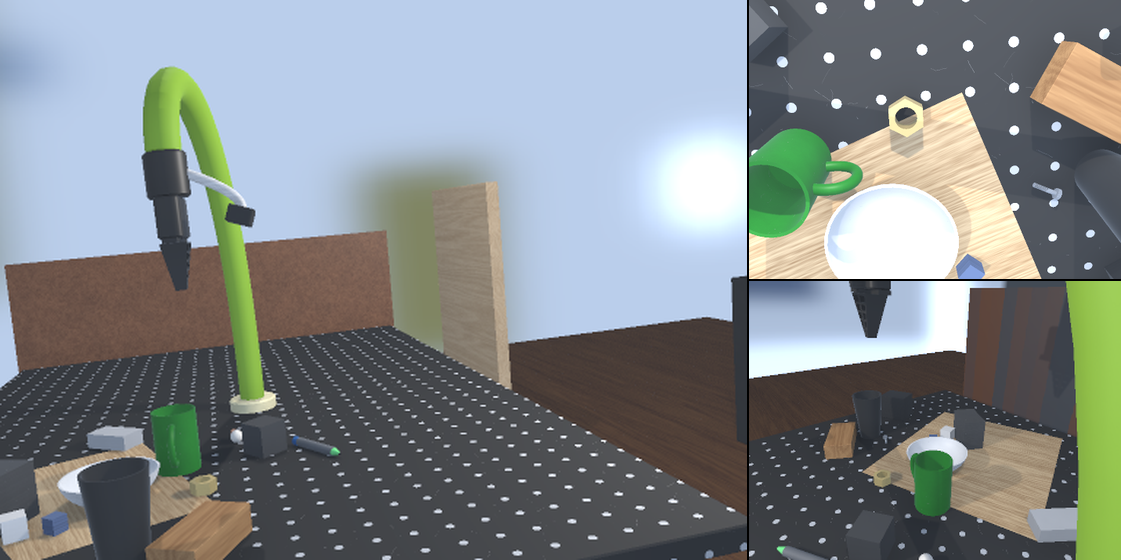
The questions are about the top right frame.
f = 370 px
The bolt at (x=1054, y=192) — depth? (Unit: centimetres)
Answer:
Approximately 39.6 centimetres.
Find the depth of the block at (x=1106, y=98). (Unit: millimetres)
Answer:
Roughly 342 millimetres from the viewpoint.
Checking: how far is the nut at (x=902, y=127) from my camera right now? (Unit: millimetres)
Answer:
Close to 358 millimetres.
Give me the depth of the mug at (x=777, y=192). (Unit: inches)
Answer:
I'd estimate 14.0 inches.
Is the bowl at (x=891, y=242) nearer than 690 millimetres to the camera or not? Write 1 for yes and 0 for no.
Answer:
1
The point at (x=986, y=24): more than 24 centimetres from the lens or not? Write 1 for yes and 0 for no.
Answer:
1
